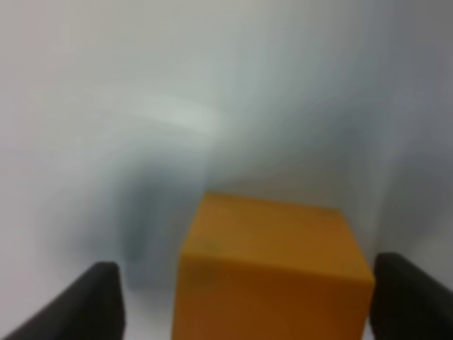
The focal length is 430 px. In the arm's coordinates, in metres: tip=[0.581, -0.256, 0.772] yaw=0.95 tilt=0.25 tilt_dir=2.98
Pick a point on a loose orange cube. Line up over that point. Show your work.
Loose orange cube: at (272, 272)
Where the gripper would land: (236, 278)
Gap right in the picture ≈ 0.009 m
Gap up in the picture ≈ 0.013 m
Picture right, in the arm's axes = (cos(yaw), sin(yaw)) = (cos(0.95), sin(0.95)) = (0.582, 0.813)
Picture up, in the arm's axes = (-sin(yaw), cos(yaw)) = (-0.813, 0.582)
Move = gap right × picture right + gap up × picture up = 0.009 × (0.582, 0.813) + 0.013 × (-0.813, 0.582) = (-0.005, 0.015) m
Goal = tip + move = (0.581, -0.256) + (-0.005, 0.015) = (0.576, -0.241) m
Distance to move = √((-0.005)² + 0.015²) = 0.016 m
Lined up to begin with (within 0.02 m)? 0.016 < 0.02, so yes
